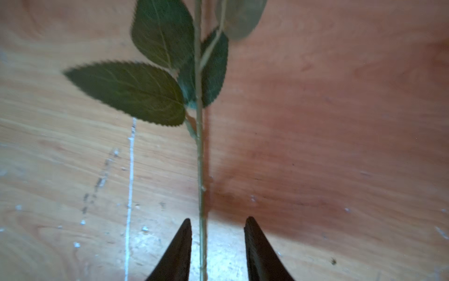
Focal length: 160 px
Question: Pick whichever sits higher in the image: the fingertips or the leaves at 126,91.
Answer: the leaves at 126,91

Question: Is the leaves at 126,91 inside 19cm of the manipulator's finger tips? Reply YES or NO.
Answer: YES

